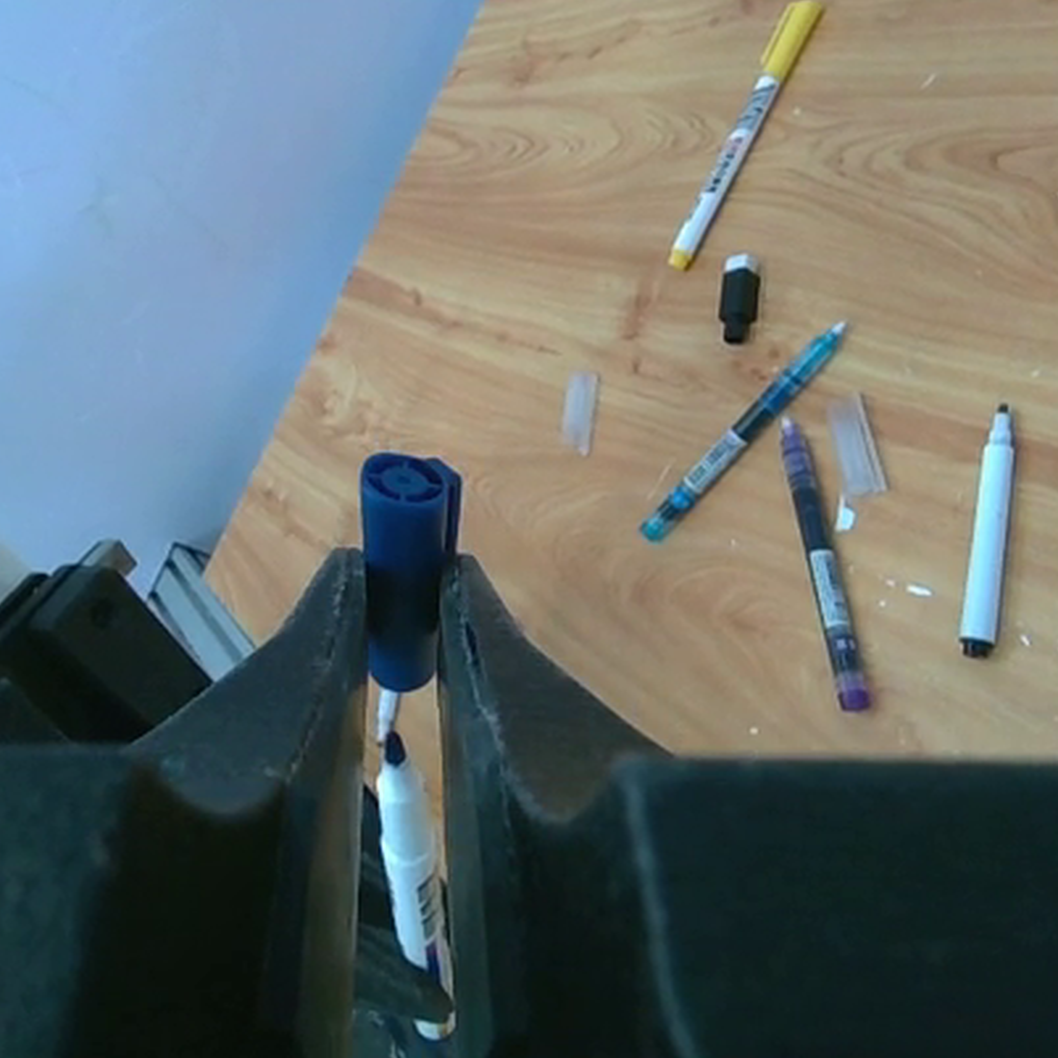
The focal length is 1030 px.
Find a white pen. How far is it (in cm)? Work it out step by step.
Pixel: (980, 622)
Edges: (975, 657), (1006, 406)
Size in pixels = sqrt((1006 - 975)^2 + (657 - 406)^2) = 253 px
Actual size ≈ 8.6 cm
Depth = focal length * actual size / size in pixels = 1030 * 8.6 / 253 = 35.0 cm
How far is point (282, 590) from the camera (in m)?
0.688
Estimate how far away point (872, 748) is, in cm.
34.1
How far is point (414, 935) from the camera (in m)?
0.209
